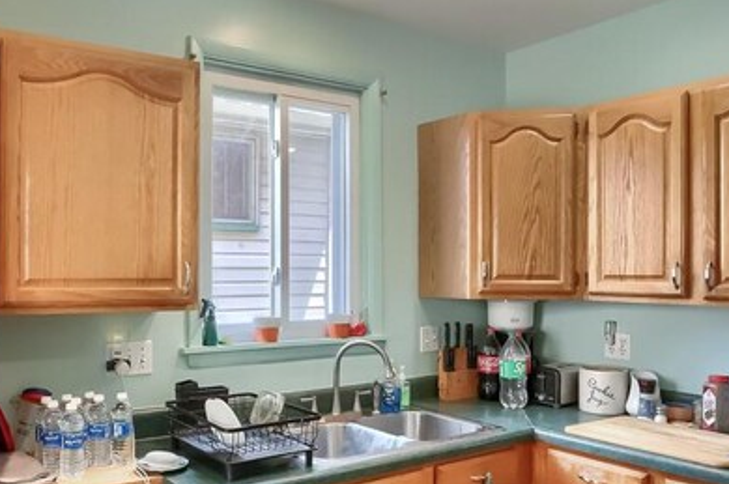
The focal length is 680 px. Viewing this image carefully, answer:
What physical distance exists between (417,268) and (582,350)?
811mm

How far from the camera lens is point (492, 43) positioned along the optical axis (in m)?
3.37

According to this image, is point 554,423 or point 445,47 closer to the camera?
point 554,423

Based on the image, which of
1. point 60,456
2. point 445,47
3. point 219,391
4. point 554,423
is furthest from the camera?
point 445,47

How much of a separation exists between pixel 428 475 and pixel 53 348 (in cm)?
126

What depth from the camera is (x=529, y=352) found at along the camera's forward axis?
316cm

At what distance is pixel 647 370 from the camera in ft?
9.59

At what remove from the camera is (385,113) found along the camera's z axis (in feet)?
9.80

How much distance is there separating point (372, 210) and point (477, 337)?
0.85 metres

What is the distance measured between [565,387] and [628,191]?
841 millimetres

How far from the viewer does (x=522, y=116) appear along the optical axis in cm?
289

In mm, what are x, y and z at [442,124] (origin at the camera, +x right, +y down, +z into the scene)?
(320, -503, 2998)

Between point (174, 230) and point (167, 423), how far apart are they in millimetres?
705

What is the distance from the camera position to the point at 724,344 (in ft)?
8.92

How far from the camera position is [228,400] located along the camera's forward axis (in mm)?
2167

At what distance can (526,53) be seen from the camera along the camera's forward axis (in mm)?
3432

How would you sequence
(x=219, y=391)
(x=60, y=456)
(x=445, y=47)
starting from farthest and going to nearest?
(x=445, y=47), (x=219, y=391), (x=60, y=456)

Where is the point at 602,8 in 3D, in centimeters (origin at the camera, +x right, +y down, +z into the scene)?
(96, -95, 298)

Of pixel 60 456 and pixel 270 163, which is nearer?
pixel 60 456

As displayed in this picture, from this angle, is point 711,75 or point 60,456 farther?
point 711,75

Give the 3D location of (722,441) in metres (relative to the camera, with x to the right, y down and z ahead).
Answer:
(1.15, 0.65, 2.35)

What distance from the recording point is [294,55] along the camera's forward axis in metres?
2.68

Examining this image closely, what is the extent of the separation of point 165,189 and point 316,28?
1155 mm
